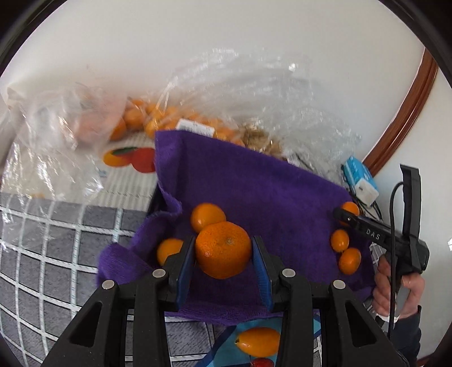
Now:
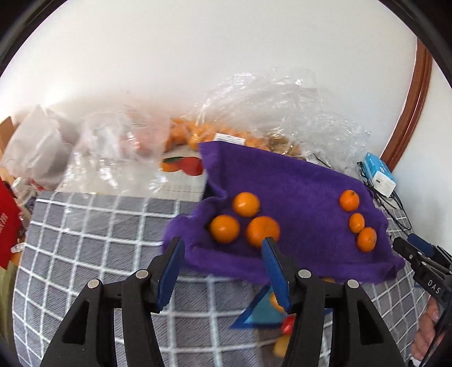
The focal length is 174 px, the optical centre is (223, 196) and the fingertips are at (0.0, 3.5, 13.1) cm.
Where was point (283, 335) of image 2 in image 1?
out of view
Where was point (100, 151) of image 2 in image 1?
[41, 140]
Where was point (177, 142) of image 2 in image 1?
[133, 128]
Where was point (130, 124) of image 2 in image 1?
[76, 105]
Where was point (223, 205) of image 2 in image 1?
[177, 220]
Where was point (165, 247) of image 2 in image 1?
[99, 281]
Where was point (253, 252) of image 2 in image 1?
[215, 287]
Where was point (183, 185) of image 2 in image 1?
[131, 186]
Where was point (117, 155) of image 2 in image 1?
[58, 144]
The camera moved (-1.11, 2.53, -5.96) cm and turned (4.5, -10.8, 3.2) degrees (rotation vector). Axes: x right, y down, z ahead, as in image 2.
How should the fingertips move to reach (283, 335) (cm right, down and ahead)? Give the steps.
Same point in image 1: out of view, so can't triangulate
Depth: about 12.5 cm
Right of the camera: about 6.1 cm
Down from the camera: about 14.1 cm
From the fingertips = (right, down, depth) - fingertips = (6.1, 14.1, 12.5) - (0.0, 3.5, 13.1) = (6.1, 10.6, -0.6) cm
Would closing now pinch that exact spot? no
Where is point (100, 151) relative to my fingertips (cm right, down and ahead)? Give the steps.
Same point in image 1: (41, 140)
Lens distortion: too large to triangulate
Depth: about 21.4 cm
Right of the camera: about -18.9 cm
Down from the camera: about -6.9 cm
From the fingertips = (right, down, depth) - fingertips = (-18.9, -6.9, 21.4) - (0.0, 3.5, 13.1) = (-18.9, -10.4, 8.3) cm
Would closing now pinch that exact spot? no
